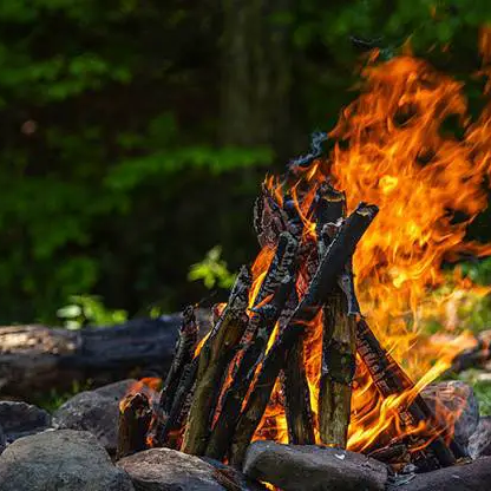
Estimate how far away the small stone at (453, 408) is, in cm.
423.0
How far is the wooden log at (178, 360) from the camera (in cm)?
391.2
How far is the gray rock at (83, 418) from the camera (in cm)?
430.9
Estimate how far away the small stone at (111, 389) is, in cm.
458.6
